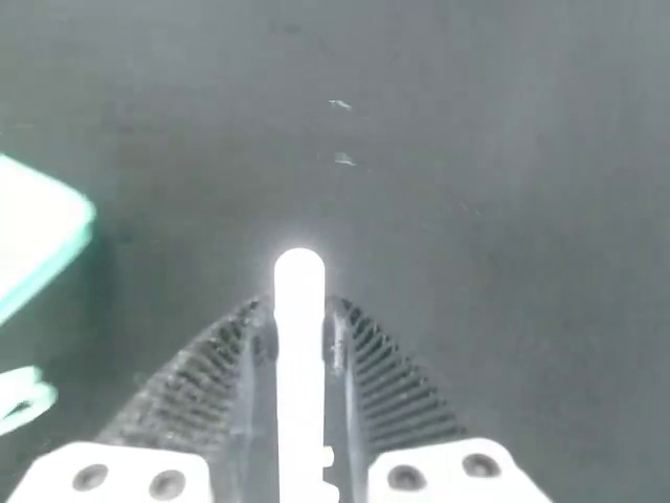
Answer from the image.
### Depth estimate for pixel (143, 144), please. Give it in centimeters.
27.1cm

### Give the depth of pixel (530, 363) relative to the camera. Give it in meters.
0.300m

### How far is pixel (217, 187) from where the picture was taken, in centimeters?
27.6cm

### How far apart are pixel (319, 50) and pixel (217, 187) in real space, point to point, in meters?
0.100m

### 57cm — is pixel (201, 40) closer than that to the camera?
Yep

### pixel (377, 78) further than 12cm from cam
Yep

